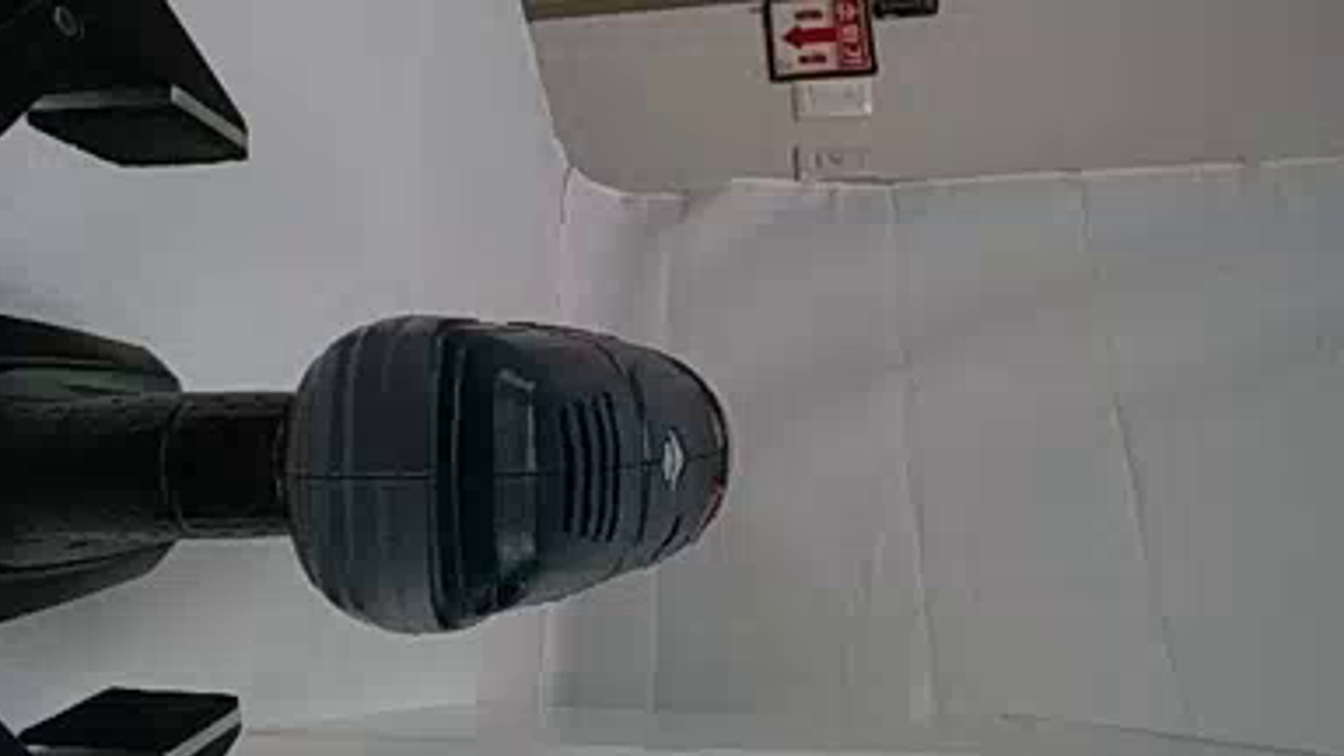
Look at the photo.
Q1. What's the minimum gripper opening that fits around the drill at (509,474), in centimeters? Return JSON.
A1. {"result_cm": 3.9}

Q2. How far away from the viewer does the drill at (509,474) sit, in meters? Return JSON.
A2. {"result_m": 0.093}

